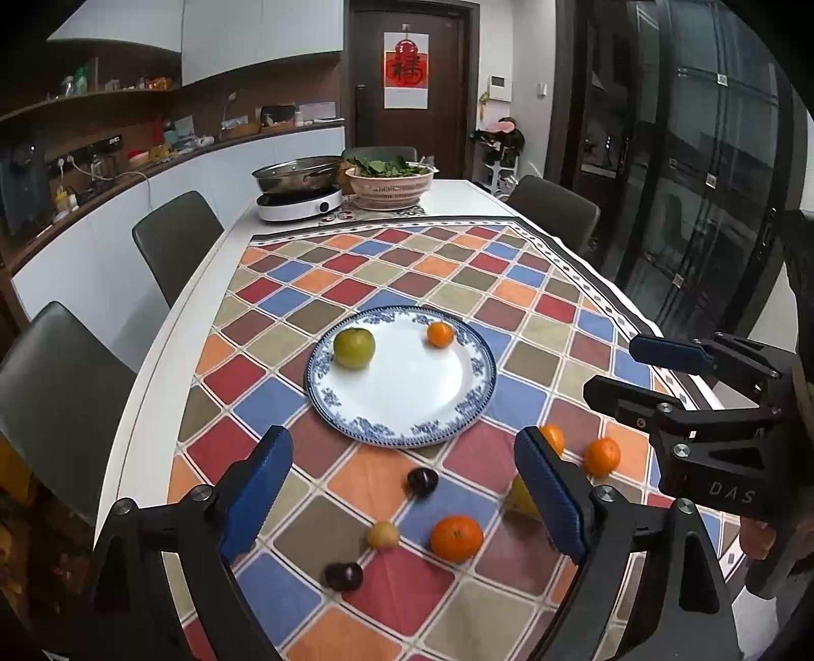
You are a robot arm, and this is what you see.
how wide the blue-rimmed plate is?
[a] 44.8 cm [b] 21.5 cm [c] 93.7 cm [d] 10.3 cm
[b]
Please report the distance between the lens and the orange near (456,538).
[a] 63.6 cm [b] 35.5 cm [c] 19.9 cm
[c]
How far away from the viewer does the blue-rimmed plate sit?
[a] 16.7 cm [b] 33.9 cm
[b]
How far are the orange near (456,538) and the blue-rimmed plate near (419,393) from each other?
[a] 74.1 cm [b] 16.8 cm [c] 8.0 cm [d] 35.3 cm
[b]
